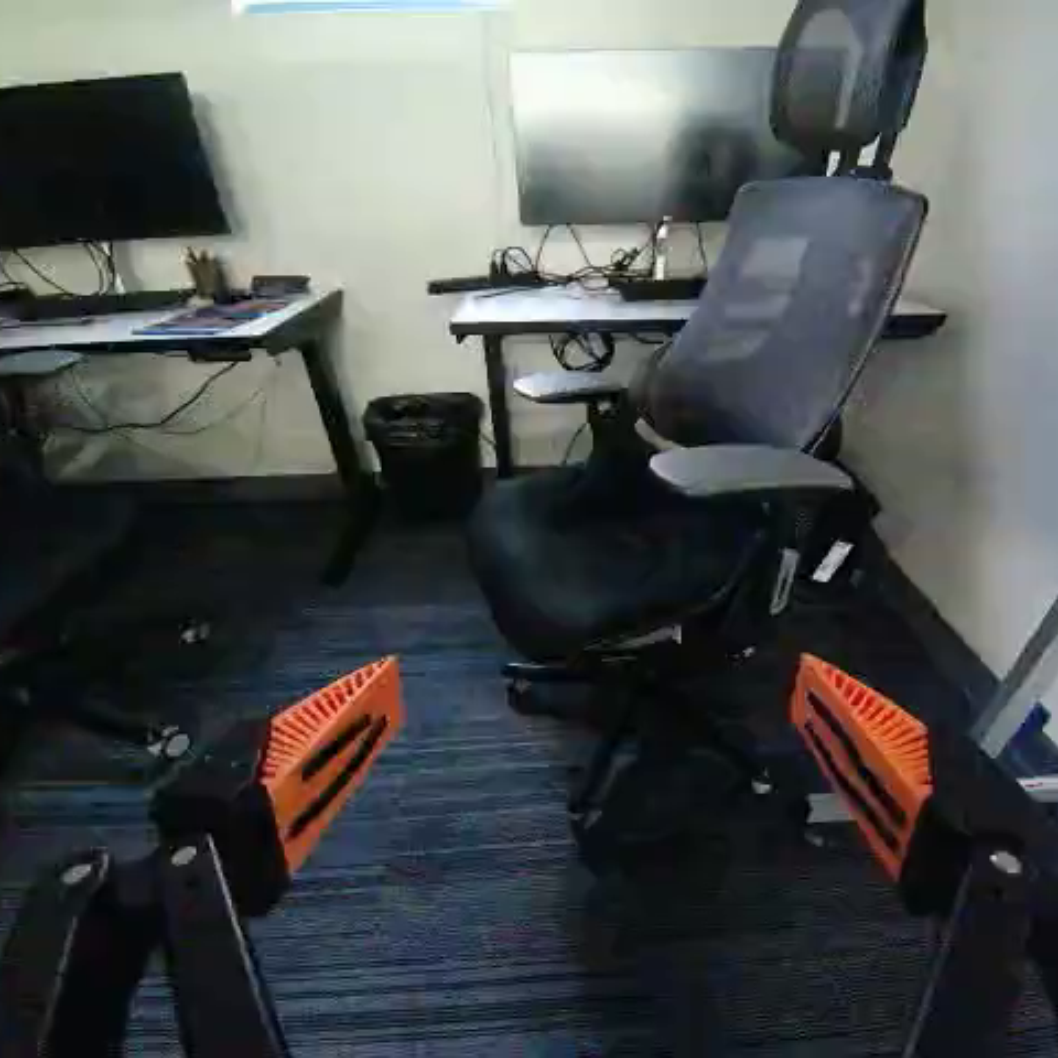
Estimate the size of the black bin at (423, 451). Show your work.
True size ≈ 43.1 cm
Opposite edges: (423, 395), (423, 519)
Size in the image = 519 - 395 = 124 px
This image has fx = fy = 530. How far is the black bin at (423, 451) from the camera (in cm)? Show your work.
Depth = focal length × true size / size in the image = 530 × 43.1 / 124 = 184.2 cm
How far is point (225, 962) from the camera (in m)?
0.08
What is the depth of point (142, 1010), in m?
0.78
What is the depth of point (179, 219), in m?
1.39
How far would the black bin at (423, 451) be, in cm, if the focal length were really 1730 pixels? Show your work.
Depth = focal length × true size / size in the image = 1730 × 43.1 / 124 = 601.3 cm
